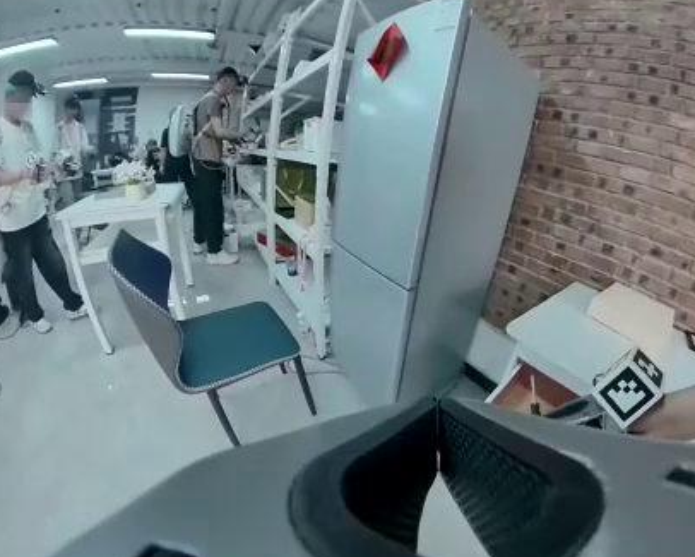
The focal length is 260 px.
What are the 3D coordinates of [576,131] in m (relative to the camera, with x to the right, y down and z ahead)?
(0.820, -0.582, 0.635)

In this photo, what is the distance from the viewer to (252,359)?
0.84 m

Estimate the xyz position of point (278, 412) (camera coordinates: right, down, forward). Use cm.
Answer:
(-33.2, 58.6, 112.5)

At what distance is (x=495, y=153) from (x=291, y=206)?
1.50 metres

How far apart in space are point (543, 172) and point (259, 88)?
372.9 centimetres

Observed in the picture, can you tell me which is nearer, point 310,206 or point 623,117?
point 623,117

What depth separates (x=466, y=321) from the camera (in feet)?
3.51

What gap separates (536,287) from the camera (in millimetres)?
903

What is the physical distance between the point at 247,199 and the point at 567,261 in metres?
2.78

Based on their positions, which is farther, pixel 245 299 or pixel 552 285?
pixel 245 299

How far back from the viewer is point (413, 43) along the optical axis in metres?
0.56

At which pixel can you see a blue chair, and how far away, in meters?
(213, 338), 0.916 meters

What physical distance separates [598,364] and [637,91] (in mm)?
969

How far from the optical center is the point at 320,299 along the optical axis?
1.29 meters

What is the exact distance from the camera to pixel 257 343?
0.91 meters

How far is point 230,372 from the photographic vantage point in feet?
2.58

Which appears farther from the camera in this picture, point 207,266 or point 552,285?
point 207,266

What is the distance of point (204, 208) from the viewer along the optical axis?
2.30m

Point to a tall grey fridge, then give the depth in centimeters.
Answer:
[418,182], 64.6 centimeters
